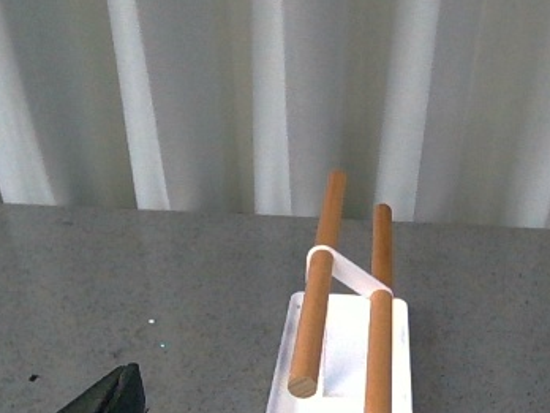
Which is farther out, the point at 321,312 or the point at 70,358?
The point at 70,358.

Distance of the point at 435,65 from the lens?
63.3 cm.

Depth to the point at 195,60, please.
68.7 cm.

If I drew a straight line from the point at 272,176 to the point at 195,60, how long would it be?
14.9 cm.

What's the length of the vector from the point at 321,312 to the point at 70,358?
26.9 cm.

Camera-to-point at 264,87 range?
67.5 cm.

depth of the point at 400,333
53.6 cm.

